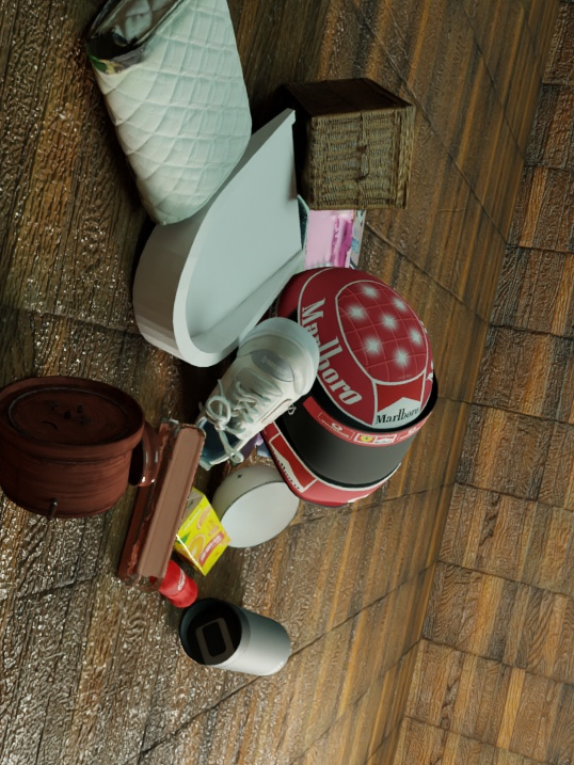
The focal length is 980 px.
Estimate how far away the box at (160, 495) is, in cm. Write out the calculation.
Edges: (185, 423), (136, 586)
Physical size across the view: about 18.2 cm
Size in the image = sqrt((185 - 136)^2 + (586 - 423)^2) = 170 px
Depth = focal length * physical size / size in the image = 980 * 18.2 / 170 = 104.9 cm
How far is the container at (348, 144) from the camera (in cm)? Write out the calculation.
Edges: (286, 106), (414, 106)
Physical size across the view: about 14.6 cm
Size in the image = 414 - 286 = 128 px
Depth = focal length * physical size / size in the image = 980 * 14.6 / 128 = 111.8 cm
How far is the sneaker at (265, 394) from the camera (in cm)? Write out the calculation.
Edges: (198, 464), (318, 344)
Physical size across the view: about 18.2 cm
Size in the image = sqrt((318 - 198)^2 + (464 - 344)^2) = 170 px
Depth = focal length * physical size / size in the image = 980 * 18.2 / 170 = 104.9 cm
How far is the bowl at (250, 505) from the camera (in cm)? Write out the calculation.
Edges: (228, 544), (293, 493)
Physical size across the view: about 10.4 cm
Size in the image = sqrt((293 - 228)^2 + (544 - 493)^2) = 83 px
Depth = focal length * physical size / size in the image = 980 * 10.4 / 83 = 122.8 cm
